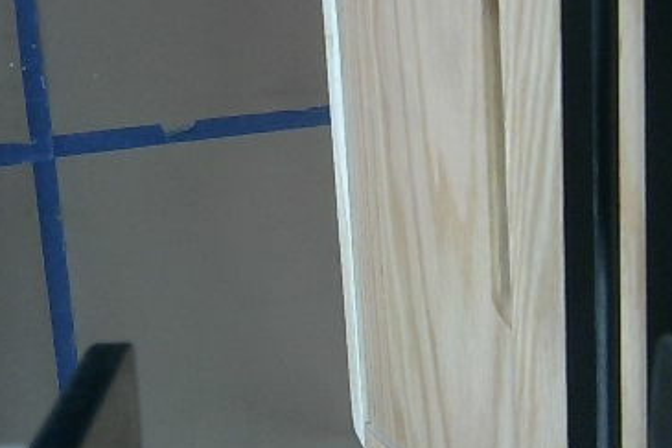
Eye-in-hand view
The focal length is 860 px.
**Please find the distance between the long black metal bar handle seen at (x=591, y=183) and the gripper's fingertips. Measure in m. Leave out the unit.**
0.062

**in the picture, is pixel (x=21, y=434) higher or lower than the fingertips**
lower

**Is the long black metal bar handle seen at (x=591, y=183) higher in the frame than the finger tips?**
yes

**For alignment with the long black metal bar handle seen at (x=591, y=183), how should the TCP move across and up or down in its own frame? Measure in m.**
right 0.044 and up 0.027

